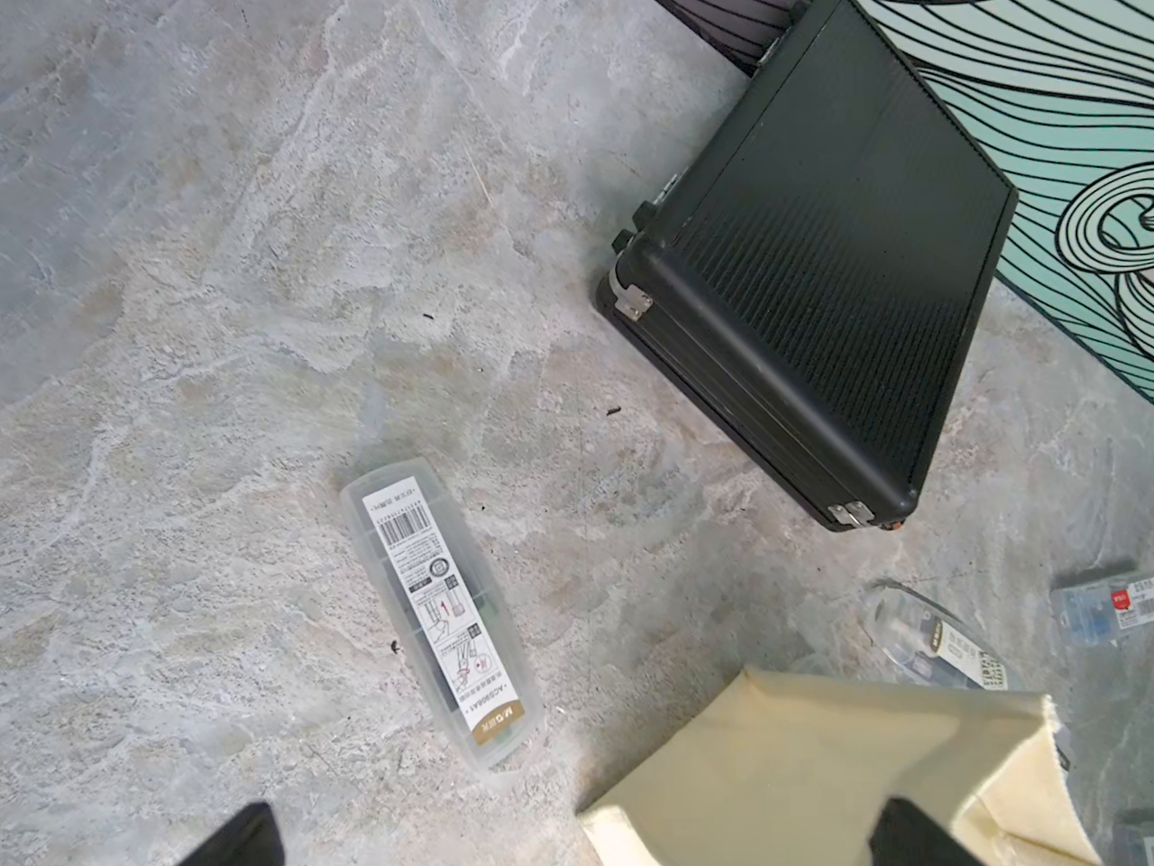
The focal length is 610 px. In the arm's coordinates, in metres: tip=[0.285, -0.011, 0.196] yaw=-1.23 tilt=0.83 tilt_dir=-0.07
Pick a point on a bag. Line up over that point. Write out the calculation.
Bag: pixel (801, 795)
Spot straight below the gripper: (400, 718)
Offset right in the picture ~ 0.137 m
Offset up in the picture ~ -0.024 m
Picture right, in the arm's axes = (cos(yaw), sin(yaw)) = (cos(-1.23), sin(-1.23)) = (0.334, -0.942)
Picture up, in the arm's axes = (-sin(yaw), cos(yaw)) = (0.942, 0.334)
Move = offset right * picture right + offset up * picture up = 0.137 * (0.334, -0.942) + (-0.024) * (0.942, 0.334) = (0.023, -0.137) m
New position = tip + move = (0.285, -0.011) + (0.023, -0.137) = (0.308, -0.148) m
Length of the move = sqrt(0.023**2 + (-0.137)**2) = 0.139 m
Already lined up (within 0.02 m)? 0.139 >= 0.02, so no
